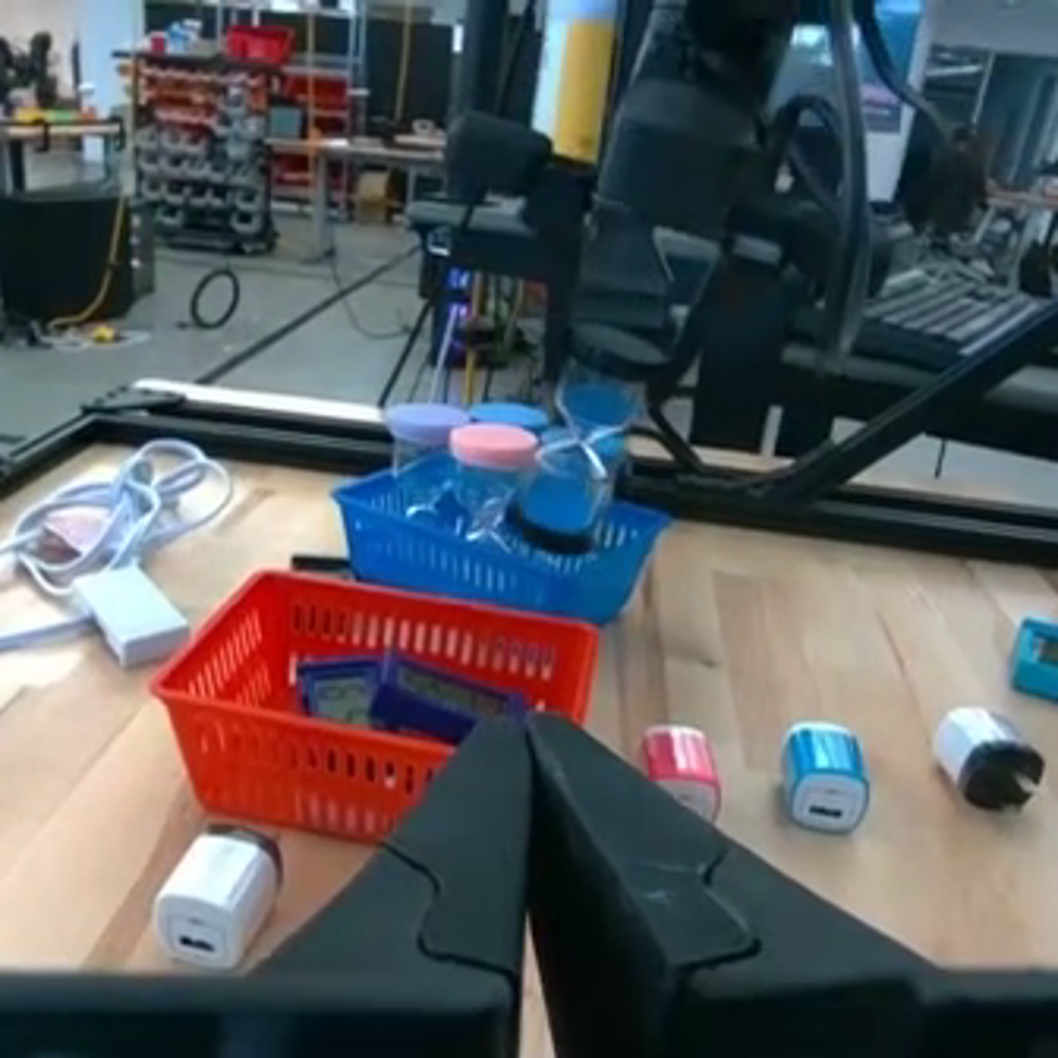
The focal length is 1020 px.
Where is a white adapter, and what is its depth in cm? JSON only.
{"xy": [215, 898], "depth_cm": 31.0}
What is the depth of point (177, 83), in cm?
492.2
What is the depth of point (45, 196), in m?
4.283
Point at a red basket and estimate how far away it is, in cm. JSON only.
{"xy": [307, 773], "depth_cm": 36.2}
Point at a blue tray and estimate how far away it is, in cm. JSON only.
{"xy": [410, 555], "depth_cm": 53.4}
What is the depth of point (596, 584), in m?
0.517
